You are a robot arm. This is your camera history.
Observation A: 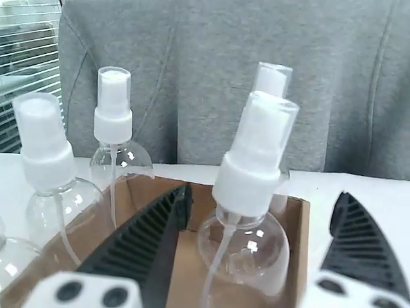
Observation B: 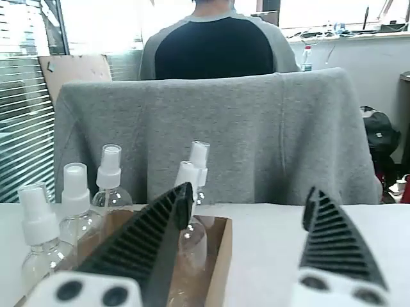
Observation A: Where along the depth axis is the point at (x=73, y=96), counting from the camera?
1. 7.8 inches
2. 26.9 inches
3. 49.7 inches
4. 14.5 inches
4
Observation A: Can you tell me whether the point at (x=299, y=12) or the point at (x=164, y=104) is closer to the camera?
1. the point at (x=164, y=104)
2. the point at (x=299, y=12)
2
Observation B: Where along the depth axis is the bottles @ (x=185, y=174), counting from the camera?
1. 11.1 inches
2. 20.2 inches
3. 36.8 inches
1
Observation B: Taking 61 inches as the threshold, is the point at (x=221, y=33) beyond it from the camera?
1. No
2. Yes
1
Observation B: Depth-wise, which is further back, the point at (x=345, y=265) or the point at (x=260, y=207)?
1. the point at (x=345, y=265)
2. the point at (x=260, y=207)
2
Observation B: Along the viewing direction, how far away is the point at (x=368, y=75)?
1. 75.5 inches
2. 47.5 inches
1
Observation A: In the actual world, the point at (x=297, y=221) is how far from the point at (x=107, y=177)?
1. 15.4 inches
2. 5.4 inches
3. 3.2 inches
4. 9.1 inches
2
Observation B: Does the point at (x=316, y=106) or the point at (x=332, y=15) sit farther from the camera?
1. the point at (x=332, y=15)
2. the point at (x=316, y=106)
1
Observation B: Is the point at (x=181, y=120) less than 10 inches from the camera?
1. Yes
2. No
2
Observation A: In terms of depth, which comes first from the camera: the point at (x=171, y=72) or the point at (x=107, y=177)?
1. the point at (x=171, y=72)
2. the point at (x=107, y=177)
2
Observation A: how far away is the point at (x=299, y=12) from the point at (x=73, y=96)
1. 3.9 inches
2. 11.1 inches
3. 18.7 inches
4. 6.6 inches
2
